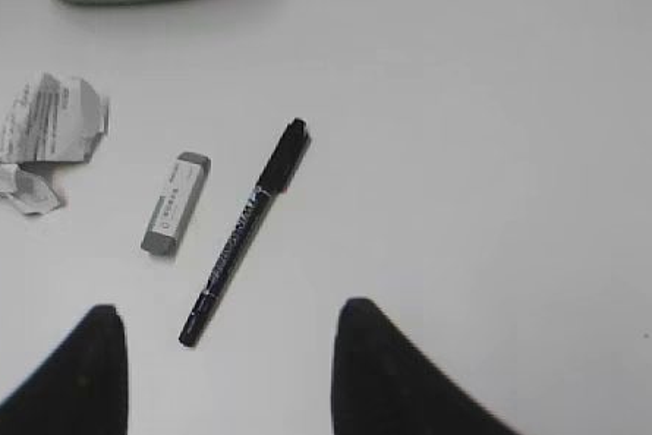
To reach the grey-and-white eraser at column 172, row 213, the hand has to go left.
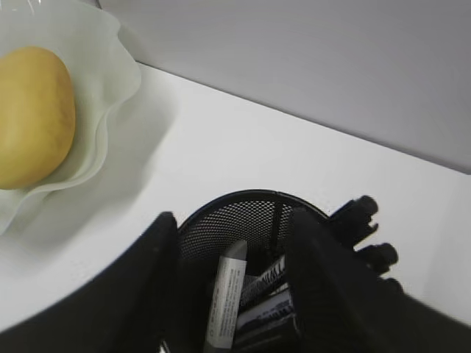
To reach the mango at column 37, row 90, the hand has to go left.
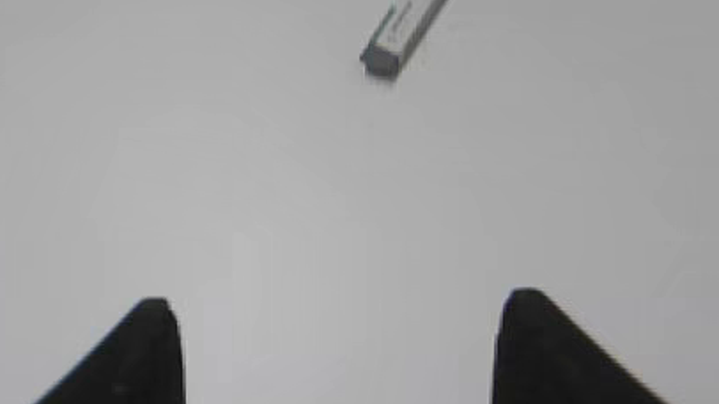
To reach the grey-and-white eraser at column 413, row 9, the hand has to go right.
